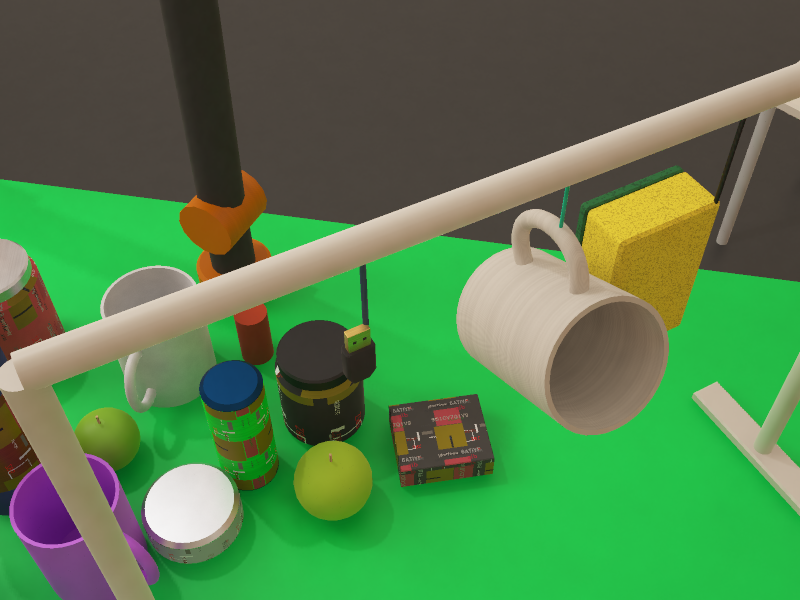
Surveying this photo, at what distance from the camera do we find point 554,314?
46.1 cm

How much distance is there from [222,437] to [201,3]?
0.358 meters

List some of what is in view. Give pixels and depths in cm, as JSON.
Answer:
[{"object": "can", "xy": [240, 423], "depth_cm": 76.5}, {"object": "cylinder", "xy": [254, 335], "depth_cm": 91.0}]

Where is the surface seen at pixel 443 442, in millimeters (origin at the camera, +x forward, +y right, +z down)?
(849, 40, 131)

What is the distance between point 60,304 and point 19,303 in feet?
0.443

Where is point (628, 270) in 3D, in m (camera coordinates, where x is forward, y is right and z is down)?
(0.519, 0.129, -0.017)

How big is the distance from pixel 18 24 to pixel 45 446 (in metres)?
3.042

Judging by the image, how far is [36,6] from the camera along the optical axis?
3.110m

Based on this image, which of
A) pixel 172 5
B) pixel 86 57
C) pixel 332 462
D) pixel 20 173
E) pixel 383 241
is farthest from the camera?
pixel 86 57

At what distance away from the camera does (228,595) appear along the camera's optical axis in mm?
781

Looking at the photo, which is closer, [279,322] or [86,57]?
[279,322]

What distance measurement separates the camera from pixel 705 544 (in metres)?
0.809

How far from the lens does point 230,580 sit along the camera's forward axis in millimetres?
790

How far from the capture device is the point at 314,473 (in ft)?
2.590

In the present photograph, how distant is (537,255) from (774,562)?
448 mm

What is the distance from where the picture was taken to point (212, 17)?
0.760 meters

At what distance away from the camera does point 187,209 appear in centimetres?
91.0

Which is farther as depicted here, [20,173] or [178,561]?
[20,173]
